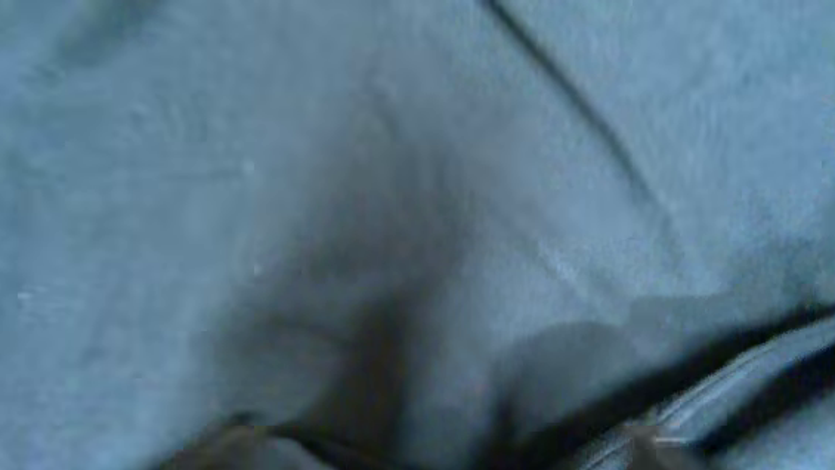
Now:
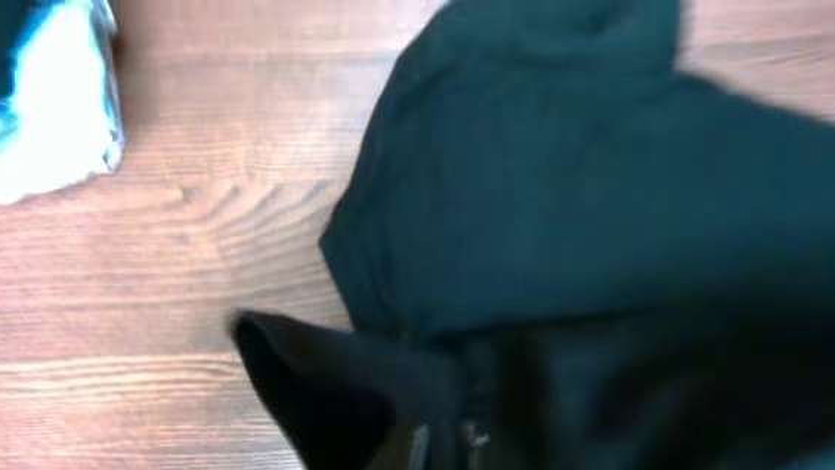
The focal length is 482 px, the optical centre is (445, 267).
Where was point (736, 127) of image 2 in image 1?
out of view
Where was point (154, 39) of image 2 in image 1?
out of view
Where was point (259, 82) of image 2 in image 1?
out of view
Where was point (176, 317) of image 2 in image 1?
out of view
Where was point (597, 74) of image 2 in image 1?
out of view
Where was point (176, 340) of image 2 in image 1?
out of view
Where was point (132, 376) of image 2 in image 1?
out of view
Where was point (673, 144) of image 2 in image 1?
out of view
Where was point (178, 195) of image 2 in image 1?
out of view
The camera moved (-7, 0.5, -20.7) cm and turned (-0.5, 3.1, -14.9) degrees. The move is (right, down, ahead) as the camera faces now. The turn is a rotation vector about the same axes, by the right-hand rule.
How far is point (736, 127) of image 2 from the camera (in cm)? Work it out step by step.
In image 1: out of view, so can't triangulate
Depth ≈ 36.7 cm
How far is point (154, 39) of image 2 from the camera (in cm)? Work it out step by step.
In image 1: out of view, so can't triangulate
Depth ≈ 33.6 cm
